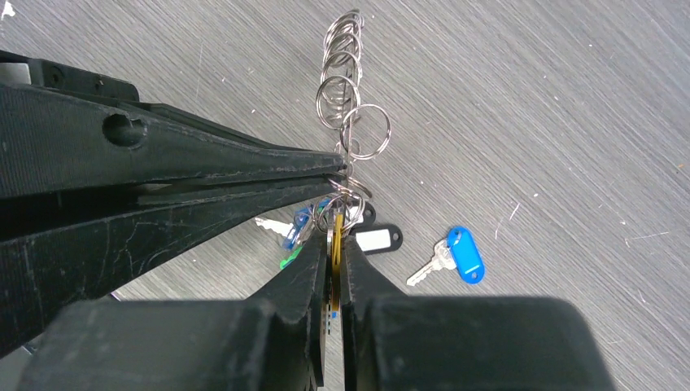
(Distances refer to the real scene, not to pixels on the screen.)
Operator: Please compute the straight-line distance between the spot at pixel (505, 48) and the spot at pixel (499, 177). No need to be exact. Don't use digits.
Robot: Twelve centimetres
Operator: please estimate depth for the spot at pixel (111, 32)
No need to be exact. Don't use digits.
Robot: Twenty-seven centimetres
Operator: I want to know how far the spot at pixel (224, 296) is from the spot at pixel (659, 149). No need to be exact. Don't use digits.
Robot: Forty-one centimetres
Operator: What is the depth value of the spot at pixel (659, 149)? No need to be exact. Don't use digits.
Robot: Thirty-two centimetres
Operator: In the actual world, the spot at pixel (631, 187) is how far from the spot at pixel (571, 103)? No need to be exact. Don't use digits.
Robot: Nine centimetres
